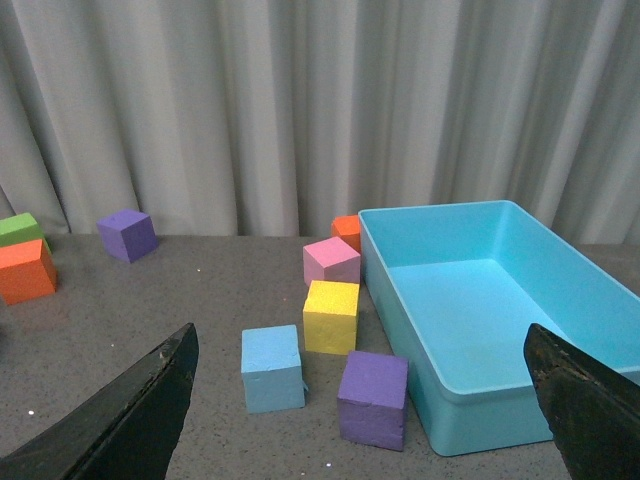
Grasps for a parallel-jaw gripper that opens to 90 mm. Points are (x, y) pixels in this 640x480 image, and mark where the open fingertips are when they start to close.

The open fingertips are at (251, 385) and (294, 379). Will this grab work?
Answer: No

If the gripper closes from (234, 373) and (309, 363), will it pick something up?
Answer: Yes

